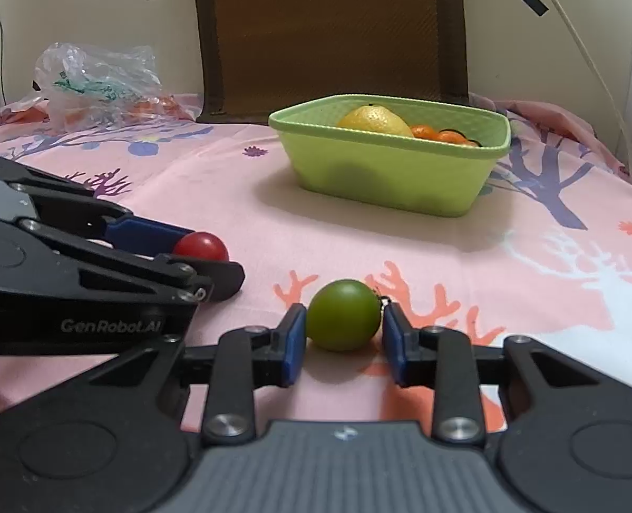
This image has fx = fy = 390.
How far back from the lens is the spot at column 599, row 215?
about 25.3 cm
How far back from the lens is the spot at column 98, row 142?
about 43.5 cm
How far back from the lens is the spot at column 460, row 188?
about 23.5 cm
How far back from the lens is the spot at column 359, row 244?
about 22.7 cm
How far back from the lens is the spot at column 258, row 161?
about 34.9 cm
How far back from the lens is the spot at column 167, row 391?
about 7.2 cm
